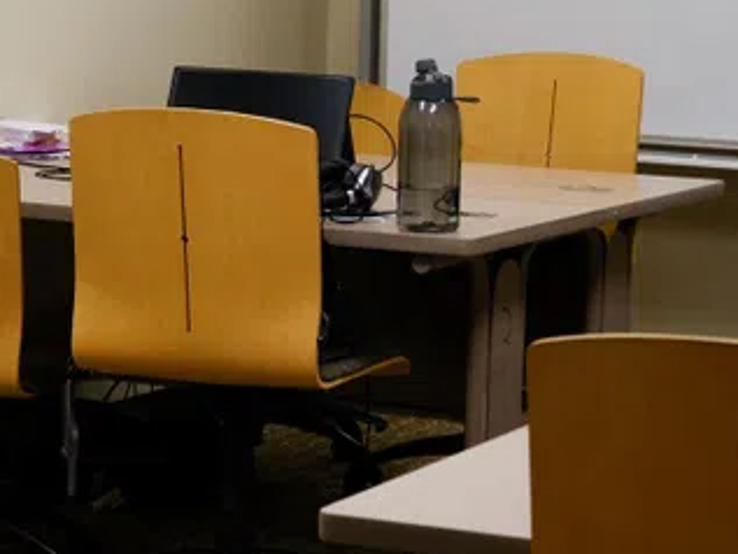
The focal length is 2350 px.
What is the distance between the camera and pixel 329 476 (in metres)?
5.37

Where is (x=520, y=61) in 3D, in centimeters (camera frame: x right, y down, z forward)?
(34, -49, 537)

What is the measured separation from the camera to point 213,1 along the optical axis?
5984 millimetres

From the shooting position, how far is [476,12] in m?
5.83

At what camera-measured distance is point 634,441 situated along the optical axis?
6.43 ft

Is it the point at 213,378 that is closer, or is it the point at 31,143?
the point at 213,378

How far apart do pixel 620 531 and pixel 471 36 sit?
12.9 ft

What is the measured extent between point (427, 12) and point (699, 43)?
676mm

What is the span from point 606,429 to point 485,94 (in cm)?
348

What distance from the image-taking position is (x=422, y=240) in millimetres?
3896

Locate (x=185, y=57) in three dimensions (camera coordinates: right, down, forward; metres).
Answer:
(-0.46, -0.56, 5.90)

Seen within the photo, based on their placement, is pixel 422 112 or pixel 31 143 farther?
pixel 31 143

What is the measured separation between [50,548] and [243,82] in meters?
0.93

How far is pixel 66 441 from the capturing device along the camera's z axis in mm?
4826

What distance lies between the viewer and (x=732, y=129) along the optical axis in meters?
5.68

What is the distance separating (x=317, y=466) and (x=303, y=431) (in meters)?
0.19

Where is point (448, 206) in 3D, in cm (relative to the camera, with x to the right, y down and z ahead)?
(13, -12, 404)

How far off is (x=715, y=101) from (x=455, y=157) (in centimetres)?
176

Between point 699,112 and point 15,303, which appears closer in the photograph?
point 15,303

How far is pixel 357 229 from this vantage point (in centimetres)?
397

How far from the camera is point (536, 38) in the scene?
5806mm
